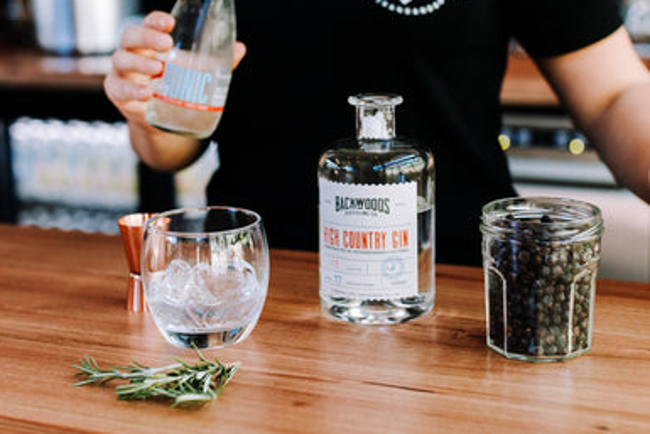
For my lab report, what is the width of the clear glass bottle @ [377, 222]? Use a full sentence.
Edge to edge, the clear glass bottle @ [377, 222] spans 9.1 centimeters.
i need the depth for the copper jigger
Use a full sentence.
Along the camera's viewing axis, the copper jigger is 118.7 centimeters out.
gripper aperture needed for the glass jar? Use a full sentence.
Edge to edge, the glass jar spans 8.4 centimeters.
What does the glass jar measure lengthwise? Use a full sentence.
Along its longest axis, the glass jar measures 12.3 centimeters.
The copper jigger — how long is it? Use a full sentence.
Lengthwise, the copper jigger comes in at around 8.0 centimeters.
